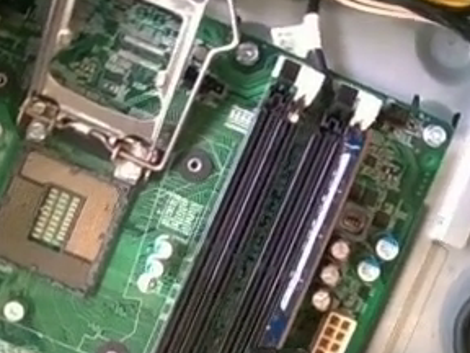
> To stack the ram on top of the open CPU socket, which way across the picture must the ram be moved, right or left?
Left
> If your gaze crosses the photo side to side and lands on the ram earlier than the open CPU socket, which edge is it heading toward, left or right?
Left
